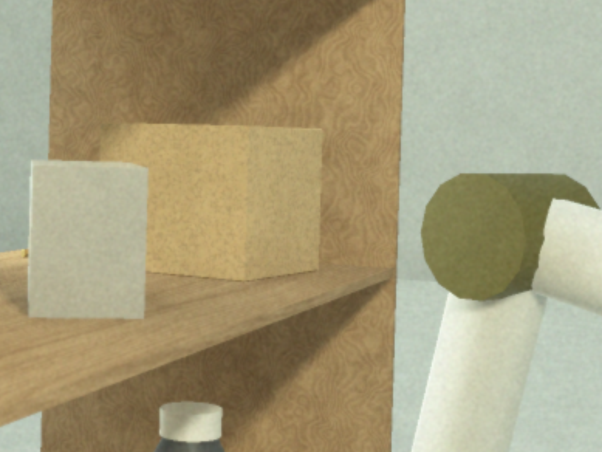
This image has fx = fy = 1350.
The block at (87,239) is at a depth of 54.7 centimeters.
The box at (225,197) is at a depth of 70.8 centimeters.
Ranking the spot at (223,212) and the spot at (130,231) by depth, the farther comes out as the spot at (223,212).
